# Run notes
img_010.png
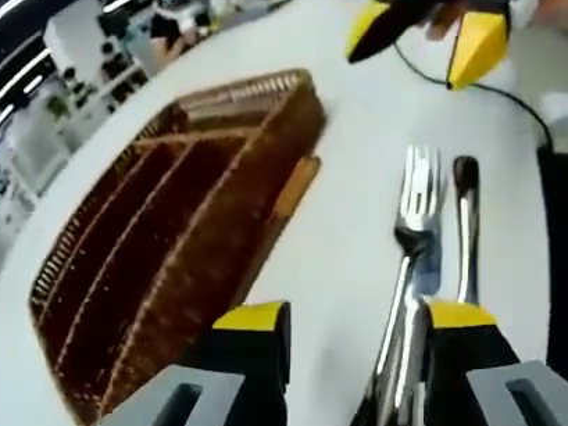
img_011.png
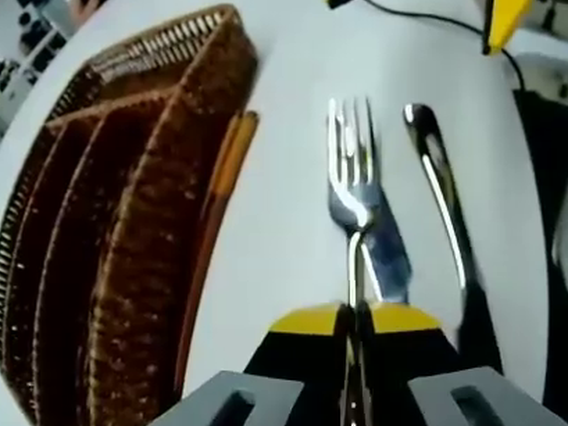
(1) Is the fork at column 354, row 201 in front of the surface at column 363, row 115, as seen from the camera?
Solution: yep
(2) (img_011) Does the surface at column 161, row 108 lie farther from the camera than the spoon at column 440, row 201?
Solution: yep
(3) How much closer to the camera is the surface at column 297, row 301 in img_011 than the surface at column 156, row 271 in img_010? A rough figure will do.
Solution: 4in
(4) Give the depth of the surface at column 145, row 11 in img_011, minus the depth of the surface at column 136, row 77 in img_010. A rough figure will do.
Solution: -86in
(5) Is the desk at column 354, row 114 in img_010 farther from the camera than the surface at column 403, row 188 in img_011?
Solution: yep
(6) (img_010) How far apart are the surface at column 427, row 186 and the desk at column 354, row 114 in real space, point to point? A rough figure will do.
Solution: 5in
